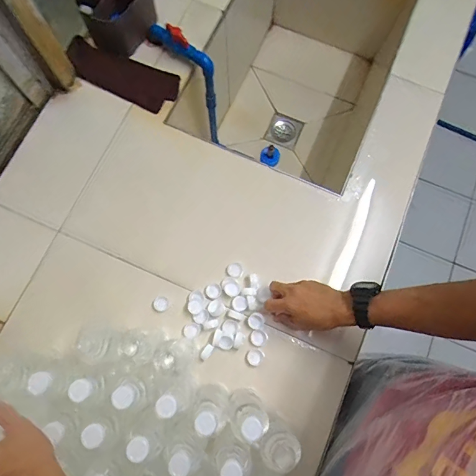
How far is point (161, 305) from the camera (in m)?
0.68
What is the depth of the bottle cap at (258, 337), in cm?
66.8
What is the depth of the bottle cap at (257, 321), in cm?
66.7
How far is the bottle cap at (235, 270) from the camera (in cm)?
70.1
